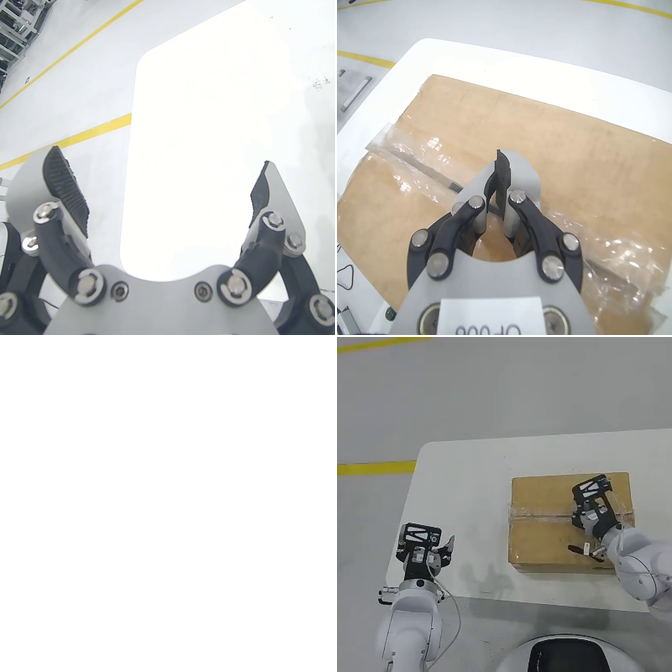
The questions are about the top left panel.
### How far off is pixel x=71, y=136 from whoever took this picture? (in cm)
approx. 180.0 cm

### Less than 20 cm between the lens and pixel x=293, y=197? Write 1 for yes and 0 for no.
0

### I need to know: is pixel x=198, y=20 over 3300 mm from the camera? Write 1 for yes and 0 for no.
0

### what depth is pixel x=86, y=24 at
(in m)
approx. 2.416 m

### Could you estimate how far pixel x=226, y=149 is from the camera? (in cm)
approx. 36.1 cm

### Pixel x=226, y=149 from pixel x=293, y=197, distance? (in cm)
approx. 13.0 cm

